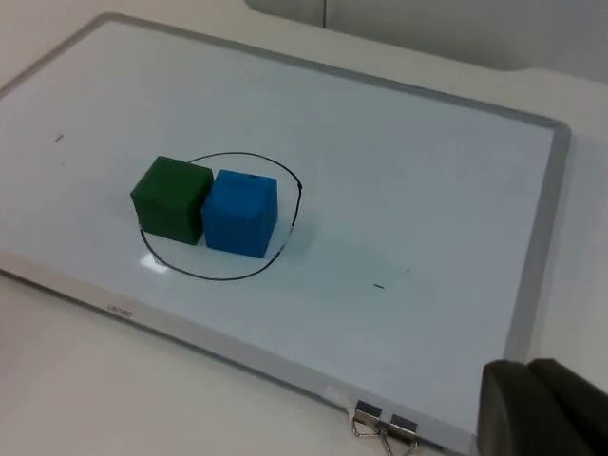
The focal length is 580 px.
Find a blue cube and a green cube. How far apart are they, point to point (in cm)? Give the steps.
Blue cube: pixel (241, 203), depth ≈ 46.1 cm
Green cube: pixel (169, 195), depth ≈ 46.8 cm
Offset across the image ≈ 5.9 cm
Depth offset = 46.8 - 46.1 = 0.7 cm
Straight-line distance = √(offset across the image² + depth offset²) = √(5.9² + 0.7²) = 5.9 cm
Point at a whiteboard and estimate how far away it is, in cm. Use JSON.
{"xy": [402, 284], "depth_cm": 47.6}
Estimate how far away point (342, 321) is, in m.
0.452
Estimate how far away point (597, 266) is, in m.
0.500
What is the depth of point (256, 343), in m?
0.438
